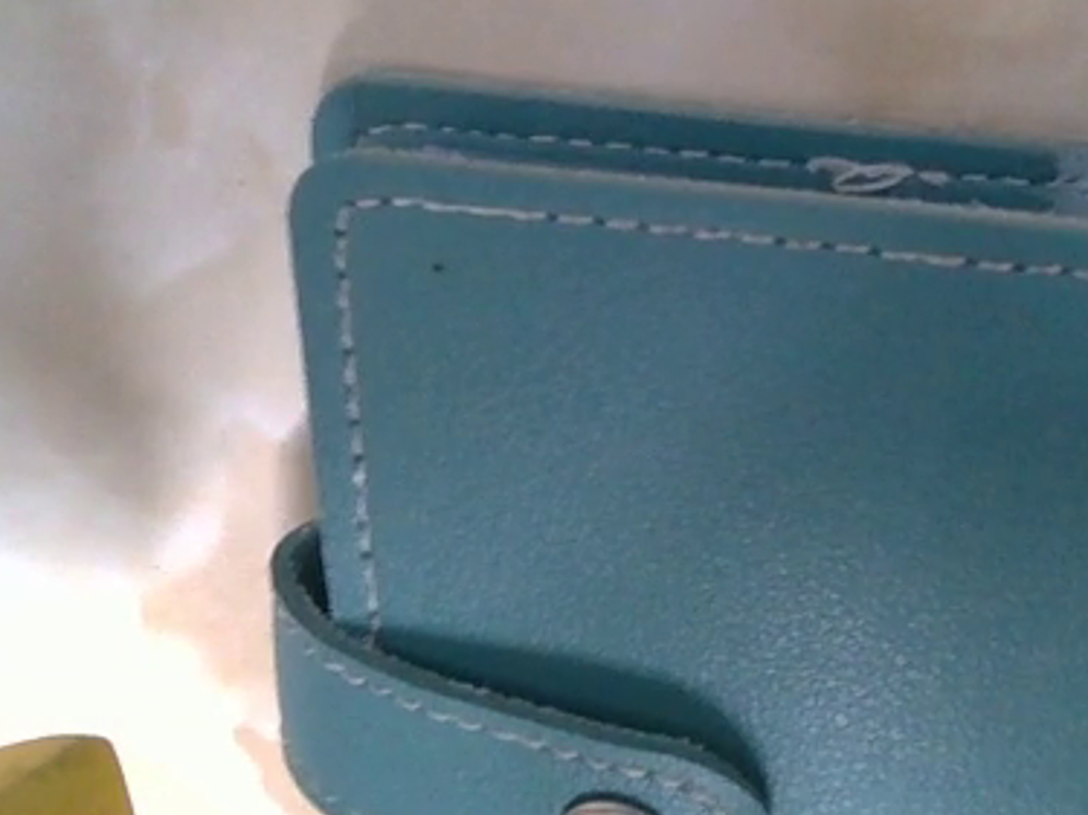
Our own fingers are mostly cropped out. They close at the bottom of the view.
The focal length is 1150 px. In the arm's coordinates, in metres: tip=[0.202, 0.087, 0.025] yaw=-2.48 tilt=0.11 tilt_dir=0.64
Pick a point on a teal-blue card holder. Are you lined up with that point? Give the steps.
Teal-blue card holder: pixel (802, 488)
Going straight down, the gripper lands at: (689, 788)
Error right in the image ~ 0.008 m
Error up in the image ~ 0.031 m
Image right, in the arm's axes = (cos(yaw), sin(yaw)) = (cos(-2.48), sin(-2.48)) = (-0.789, -0.614)
Image up, in the arm's axes = (-sin(yaw), cos(yaw)) = (0.614, -0.789)
Move = error right * image right + error up * image up = 0.008 * (-0.789, -0.614) + 0.031 * (0.614, -0.789) = (0.013, -0.029) m
New position = tip + move = (0.202, 0.087) + (0.013, -0.029) = (0.215, 0.058) m
Distance to move = sqrt(0.013**2 + (-0.029)**2) = 0.032 m
Lined up (within 0.02 m)? 0.032 >= 0.02, so no
